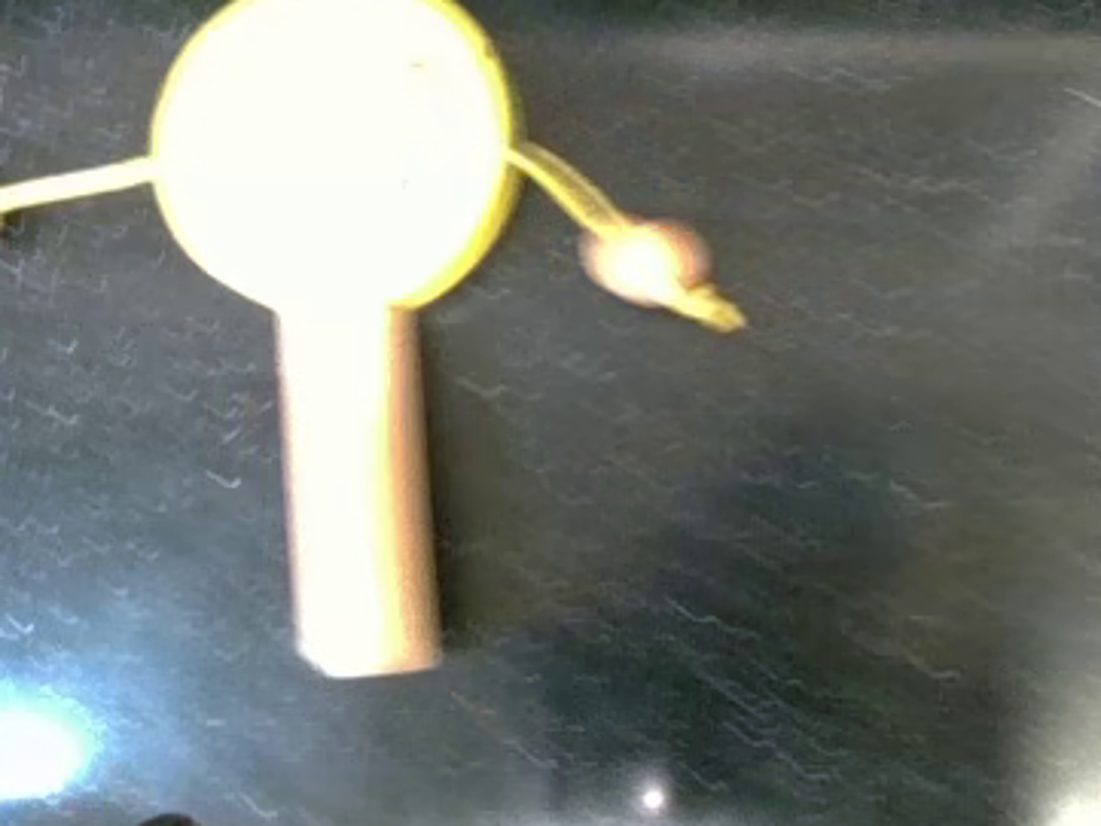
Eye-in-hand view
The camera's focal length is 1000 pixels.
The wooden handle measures 2 cm across.
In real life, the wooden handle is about 6 cm long.
